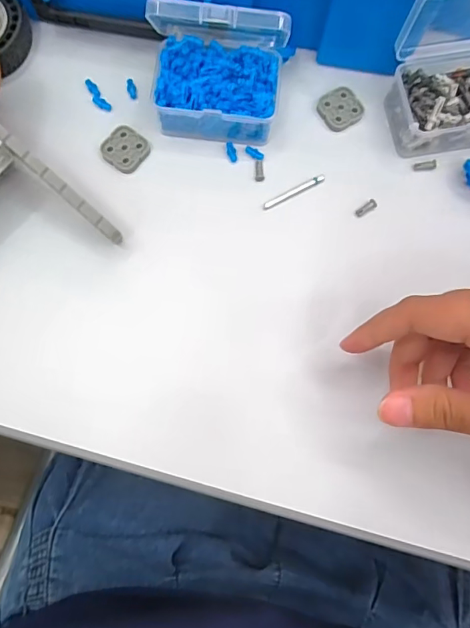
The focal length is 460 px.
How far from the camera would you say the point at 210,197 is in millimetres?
287

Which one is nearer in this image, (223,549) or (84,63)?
(84,63)

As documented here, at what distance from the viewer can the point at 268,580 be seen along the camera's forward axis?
35.7 cm

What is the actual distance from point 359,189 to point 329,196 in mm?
20

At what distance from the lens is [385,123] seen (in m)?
0.30

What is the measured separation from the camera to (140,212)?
283 millimetres

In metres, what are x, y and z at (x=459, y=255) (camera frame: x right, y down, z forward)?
(0.140, -0.037, 0.288)

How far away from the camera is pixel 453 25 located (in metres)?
0.29

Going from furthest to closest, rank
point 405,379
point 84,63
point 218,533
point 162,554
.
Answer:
point 218,533
point 162,554
point 84,63
point 405,379

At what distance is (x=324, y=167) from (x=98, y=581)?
0.34m

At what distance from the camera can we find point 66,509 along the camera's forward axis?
1.256ft

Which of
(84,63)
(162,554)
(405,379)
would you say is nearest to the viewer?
(405,379)

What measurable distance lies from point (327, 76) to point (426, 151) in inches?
3.16

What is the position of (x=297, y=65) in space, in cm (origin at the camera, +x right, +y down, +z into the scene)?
(4.1, -16.3, 30.4)

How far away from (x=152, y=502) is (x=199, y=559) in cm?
5.6

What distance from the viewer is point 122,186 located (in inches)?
11.18

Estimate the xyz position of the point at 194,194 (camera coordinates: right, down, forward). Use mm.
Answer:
(-25, -74, 288)

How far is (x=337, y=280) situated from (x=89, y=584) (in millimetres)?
295

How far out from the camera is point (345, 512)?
10.17 inches

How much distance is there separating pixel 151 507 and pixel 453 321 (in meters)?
0.28

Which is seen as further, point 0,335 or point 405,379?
point 0,335

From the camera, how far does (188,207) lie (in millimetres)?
287

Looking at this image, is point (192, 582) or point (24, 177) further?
point (192, 582)
